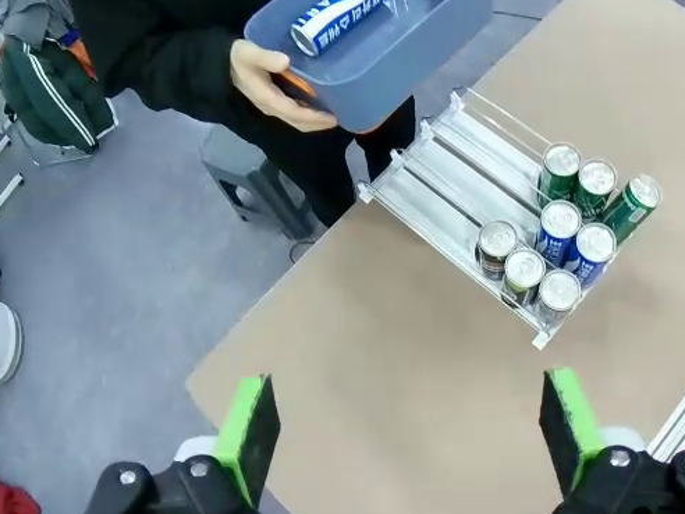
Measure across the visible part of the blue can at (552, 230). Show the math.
Physical size ≈ 4.4 cm
Endpoints: (540, 224), (571, 239)
Size in pixels = √((571 − 540)² + (239 − 224)²) = 34 px
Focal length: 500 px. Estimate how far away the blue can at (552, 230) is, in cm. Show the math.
Depth = focal length × physical size ÷ size in pixels = 500 × 4.4 ÷ 34 = 64.7 cm
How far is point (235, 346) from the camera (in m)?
0.758
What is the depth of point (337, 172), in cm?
109.4
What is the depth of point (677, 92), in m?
0.819
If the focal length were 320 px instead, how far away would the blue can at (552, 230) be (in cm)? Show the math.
Depth = focal length × physical size ÷ size in pixels = 320 × 4.4 ÷ 34 = 41.4 cm
